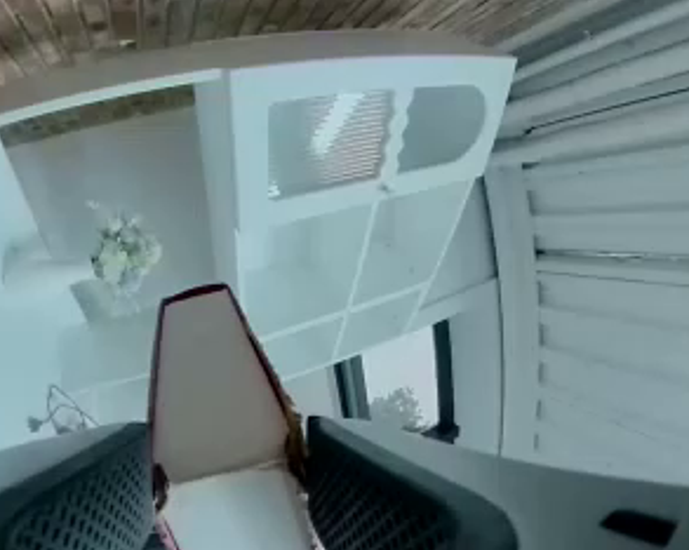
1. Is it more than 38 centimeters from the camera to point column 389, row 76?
yes
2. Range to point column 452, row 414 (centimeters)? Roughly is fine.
261
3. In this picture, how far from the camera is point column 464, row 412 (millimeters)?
2510
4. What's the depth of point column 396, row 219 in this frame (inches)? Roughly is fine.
50
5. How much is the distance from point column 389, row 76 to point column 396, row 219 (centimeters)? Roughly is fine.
69
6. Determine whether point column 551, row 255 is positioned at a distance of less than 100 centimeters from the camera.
no
